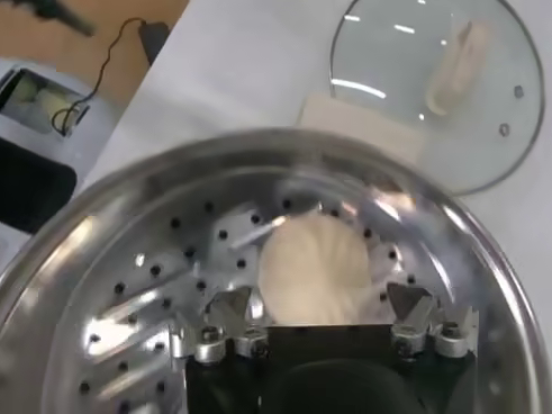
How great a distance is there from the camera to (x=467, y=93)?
45.0 centimetres

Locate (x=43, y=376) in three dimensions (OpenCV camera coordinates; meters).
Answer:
(-0.146, 0.107, 0.244)

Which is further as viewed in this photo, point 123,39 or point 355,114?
point 123,39

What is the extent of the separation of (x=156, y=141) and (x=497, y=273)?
347mm

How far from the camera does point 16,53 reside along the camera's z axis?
110.9cm

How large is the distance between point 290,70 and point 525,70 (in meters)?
0.316

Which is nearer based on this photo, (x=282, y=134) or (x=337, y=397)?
(x=337, y=397)

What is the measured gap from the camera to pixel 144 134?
0.412 m

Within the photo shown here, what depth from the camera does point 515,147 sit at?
0.444m

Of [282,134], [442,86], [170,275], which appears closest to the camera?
[282,134]

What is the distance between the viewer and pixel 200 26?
0.430m

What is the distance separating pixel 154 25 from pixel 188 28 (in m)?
0.876

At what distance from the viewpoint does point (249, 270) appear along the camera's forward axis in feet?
0.869

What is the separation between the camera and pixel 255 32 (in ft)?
1.428

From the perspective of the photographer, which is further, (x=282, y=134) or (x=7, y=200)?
(x=7, y=200)

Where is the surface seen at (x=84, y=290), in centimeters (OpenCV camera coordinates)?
(-12.3, 5.4, 25.0)

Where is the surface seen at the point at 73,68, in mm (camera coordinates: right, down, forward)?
(-583, -402, 1130)

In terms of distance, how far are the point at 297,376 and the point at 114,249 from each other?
0.169 meters

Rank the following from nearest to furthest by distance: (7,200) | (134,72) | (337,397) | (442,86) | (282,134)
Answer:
(337,397) → (282,134) → (442,86) → (7,200) → (134,72)

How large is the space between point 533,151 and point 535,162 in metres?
0.015

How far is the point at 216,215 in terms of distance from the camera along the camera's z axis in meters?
0.248

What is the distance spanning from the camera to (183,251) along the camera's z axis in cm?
26.4

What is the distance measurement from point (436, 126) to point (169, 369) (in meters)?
0.388
